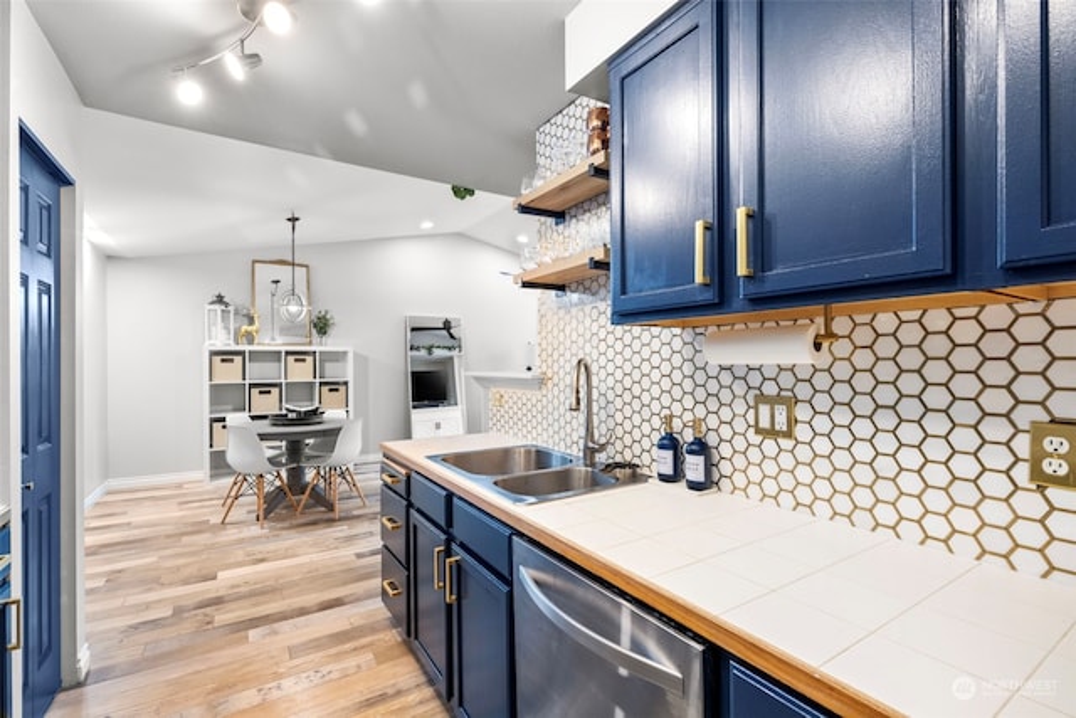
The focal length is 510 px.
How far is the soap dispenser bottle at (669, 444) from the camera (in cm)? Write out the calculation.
Edges: (668, 413), (667, 482)
True size ≈ 22.4 cm
Apparent size = √((668 - 667)² + (482 - 413)²) = 69 px
Depth = focal length × true size / apparent size = 510 × 22.4 / 69 = 165.6 cm
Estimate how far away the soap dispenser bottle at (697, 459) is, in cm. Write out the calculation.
Edges: (695, 418), (699, 491)
True size ≈ 22.6 cm
Apparent size = √((699 - 695)² + (491 - 418)²) = 73 px
Depth = focal length × true size / apparent size = 510 × 22.6 / 73 = 157.9 cm
